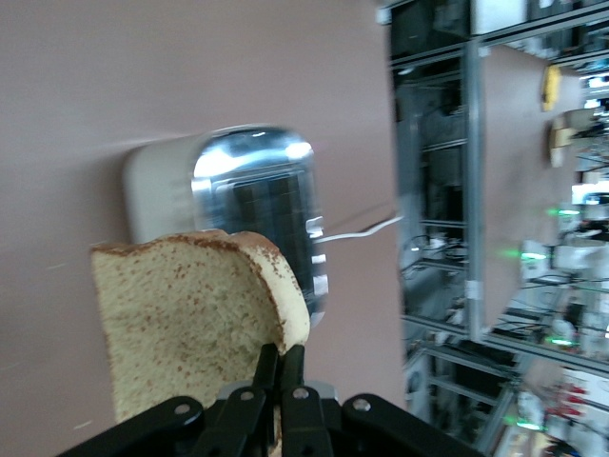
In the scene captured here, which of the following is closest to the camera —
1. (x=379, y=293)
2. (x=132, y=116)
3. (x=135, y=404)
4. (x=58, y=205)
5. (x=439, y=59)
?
(x=135, y=404)

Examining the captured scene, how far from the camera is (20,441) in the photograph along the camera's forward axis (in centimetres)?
39.2

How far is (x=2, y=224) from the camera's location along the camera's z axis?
1.199ft

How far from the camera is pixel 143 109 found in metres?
0.456

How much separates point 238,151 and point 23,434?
0.381 m

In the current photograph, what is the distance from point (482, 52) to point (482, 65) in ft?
0.138

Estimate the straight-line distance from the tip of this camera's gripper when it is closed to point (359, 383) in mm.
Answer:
775

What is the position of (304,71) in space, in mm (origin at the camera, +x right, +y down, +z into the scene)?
(-5, -283, 656)

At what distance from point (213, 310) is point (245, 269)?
0.091ft

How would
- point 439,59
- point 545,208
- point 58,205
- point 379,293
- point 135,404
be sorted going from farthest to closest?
1. point 545,208
2. point 439,59
3. point 379,293
4. point 58,205
5. point 135,404

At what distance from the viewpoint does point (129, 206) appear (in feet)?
1.481

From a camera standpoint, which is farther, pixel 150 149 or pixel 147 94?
pixel 147 94

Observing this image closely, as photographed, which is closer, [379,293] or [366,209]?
[366,209]

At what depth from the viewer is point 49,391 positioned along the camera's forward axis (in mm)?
407

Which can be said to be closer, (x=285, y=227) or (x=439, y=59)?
(x=285, y=227)

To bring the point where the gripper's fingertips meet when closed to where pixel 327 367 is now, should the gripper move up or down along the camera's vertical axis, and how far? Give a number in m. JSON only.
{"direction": "down", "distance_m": 0.230}

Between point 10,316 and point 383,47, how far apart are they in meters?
0.827

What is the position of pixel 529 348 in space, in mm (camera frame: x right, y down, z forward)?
(927, 495, 1518)

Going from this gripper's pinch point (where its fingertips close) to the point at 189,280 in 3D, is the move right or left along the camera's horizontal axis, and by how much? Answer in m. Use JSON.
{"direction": "left", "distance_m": 0.045}

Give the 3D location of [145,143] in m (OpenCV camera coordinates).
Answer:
(-0.204, -0.109, 0.461)

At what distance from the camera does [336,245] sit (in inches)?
29.96

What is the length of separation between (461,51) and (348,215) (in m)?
0.963

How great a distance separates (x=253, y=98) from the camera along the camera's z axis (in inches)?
22.82

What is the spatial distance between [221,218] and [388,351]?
749 mm

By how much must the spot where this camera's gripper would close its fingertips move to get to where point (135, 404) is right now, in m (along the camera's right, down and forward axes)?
(-0.081, 0.033, 0.031)

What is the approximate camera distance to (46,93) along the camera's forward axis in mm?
383

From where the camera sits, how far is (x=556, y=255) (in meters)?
1.871
